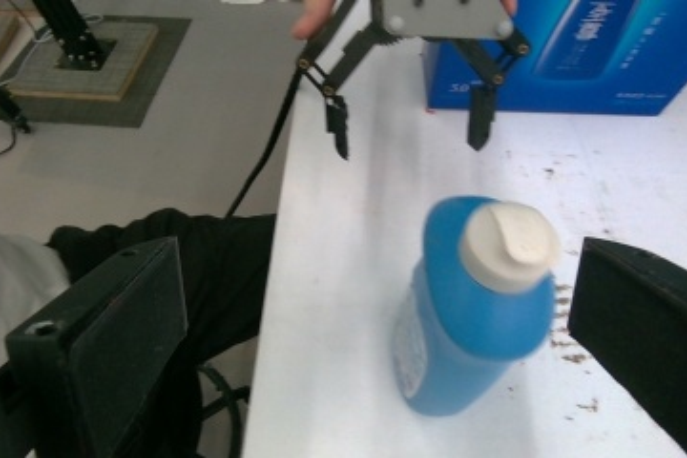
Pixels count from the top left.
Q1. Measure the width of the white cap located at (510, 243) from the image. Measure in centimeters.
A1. To fit around the white cap located at (510, 243), the fingers should spread 3.3 cm.

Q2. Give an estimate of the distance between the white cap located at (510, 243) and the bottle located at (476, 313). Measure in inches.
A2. Taking depth into account, the white cap located at (510, 243) and the bottle located at (476, 313) are 1.4 in apart.

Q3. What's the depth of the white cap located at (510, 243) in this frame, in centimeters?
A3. The distance between the lens and the white cap located at (510, 243) is 13.8 cm.

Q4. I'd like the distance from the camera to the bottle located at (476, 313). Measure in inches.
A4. From where the picture was taken, the bottle located at (476, 313) is about 6.2 in away.

